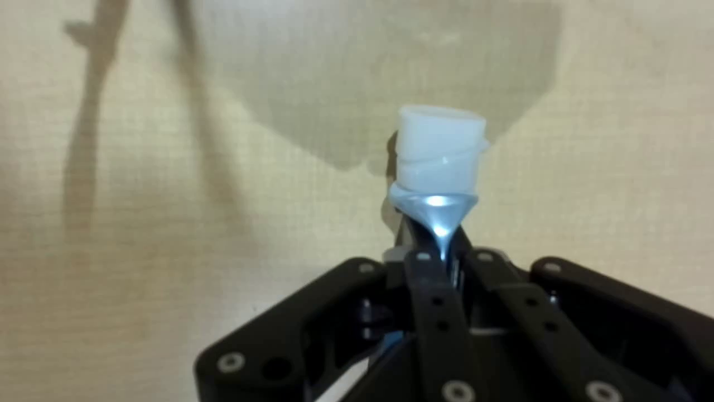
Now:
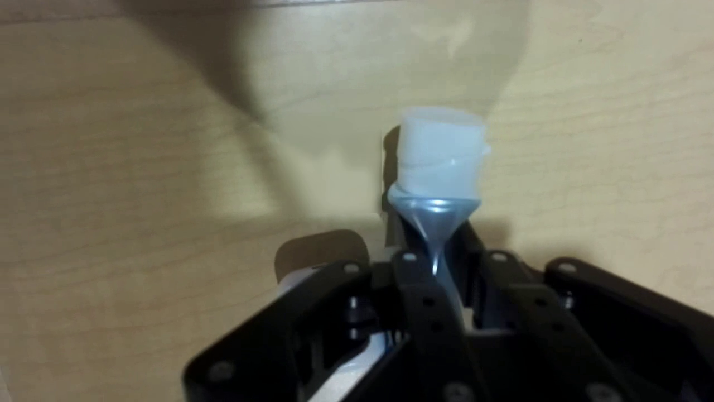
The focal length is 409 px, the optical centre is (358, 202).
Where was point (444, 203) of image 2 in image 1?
moved
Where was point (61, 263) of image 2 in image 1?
out of view
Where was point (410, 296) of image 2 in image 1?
on the gripper
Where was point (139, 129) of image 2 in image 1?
out of view
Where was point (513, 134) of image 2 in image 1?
out of view
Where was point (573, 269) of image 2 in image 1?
on the gripper
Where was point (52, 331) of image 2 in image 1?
out of view
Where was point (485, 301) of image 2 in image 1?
on the gripper
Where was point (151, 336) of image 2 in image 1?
out of view
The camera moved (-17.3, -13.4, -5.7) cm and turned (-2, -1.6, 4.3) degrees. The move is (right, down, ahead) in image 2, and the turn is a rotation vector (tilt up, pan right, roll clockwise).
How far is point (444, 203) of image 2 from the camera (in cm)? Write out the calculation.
Same point in image 1: it moved, so can't triangulate
Depth ~ 15.1 cm
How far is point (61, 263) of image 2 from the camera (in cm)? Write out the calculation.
Same point in image 1: out of view, so can't triangulate
Depth ~ 17.2 cm
